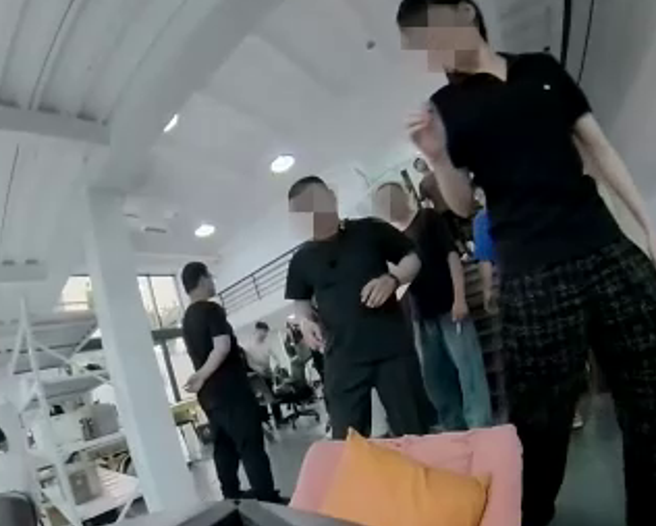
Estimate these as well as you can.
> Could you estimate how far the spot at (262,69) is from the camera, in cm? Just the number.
482.3
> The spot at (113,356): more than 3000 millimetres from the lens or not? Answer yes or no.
No
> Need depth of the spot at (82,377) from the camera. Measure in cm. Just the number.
139.2
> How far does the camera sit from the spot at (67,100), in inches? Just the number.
53.4
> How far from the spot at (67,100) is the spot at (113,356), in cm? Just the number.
150.0
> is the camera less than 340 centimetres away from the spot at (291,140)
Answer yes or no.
No
